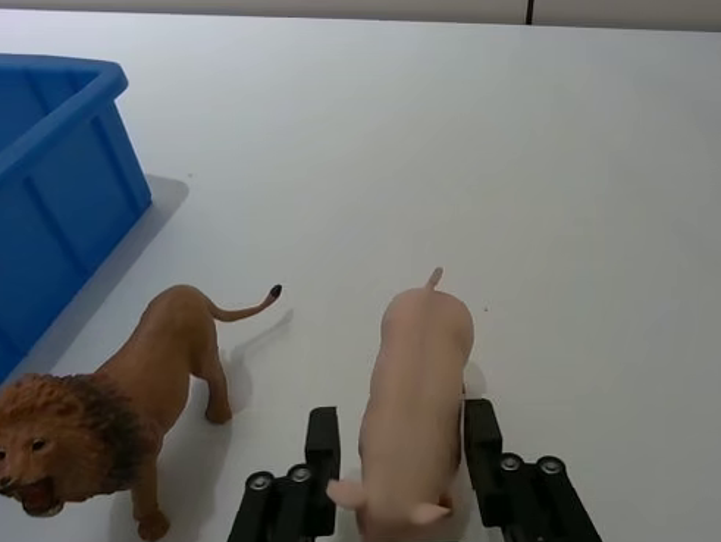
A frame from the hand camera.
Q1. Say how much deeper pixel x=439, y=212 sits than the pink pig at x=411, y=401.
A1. about 0.126 m

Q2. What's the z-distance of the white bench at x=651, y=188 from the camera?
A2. about 0.283 m

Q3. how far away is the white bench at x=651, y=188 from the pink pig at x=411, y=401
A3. about 0.196 m

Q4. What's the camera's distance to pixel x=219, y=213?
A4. about 0.301 m

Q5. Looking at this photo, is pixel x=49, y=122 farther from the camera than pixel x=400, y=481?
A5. yes

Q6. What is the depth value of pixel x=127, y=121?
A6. about 0.378 m

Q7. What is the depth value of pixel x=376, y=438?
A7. about 0.156 m

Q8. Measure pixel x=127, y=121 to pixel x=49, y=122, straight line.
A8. about 0.147 m

